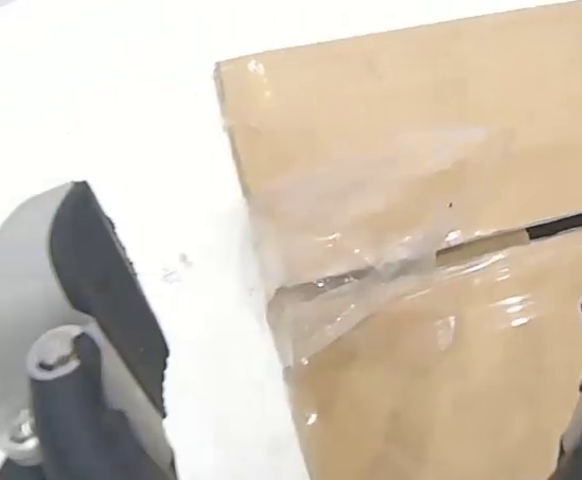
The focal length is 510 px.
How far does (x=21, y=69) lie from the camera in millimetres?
426

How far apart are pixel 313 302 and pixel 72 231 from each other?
0.12 metres

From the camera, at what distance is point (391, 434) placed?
7.71 inches

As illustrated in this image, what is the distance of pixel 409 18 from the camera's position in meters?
0.44

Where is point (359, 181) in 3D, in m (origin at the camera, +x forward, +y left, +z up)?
(0.222, -0.030, 0.026)

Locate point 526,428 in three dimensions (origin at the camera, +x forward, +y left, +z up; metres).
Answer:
(0.195, -0.093, -0.076)

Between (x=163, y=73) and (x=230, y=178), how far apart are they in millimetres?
110

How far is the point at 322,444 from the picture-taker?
0.20m

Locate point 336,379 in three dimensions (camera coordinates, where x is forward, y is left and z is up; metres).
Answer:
(0.202, -0.018, -0.055)

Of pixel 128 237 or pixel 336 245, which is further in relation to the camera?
pixel 128 237

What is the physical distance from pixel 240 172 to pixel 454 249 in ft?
0.33

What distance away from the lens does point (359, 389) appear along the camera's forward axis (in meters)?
0.20

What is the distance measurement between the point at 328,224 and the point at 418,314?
0.175 feet

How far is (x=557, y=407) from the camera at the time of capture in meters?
0.20

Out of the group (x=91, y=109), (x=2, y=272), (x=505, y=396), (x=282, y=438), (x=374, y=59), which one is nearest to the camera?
(x=2, y=272)

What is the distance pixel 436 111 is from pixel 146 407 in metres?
0.19

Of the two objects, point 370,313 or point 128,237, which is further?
point 128,237

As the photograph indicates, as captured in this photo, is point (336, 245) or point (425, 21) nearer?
point (336, 245)

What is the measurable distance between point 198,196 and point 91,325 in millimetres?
315

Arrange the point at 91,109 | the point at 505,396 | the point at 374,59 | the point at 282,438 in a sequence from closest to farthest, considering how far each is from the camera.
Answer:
1. the point at 505,396
2. the point at 374,59
3. the point at 282,438
4. the point at 91,109

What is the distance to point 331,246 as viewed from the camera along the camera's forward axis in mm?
215

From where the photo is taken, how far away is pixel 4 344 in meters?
0.09

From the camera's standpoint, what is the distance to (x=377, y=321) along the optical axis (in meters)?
0.21
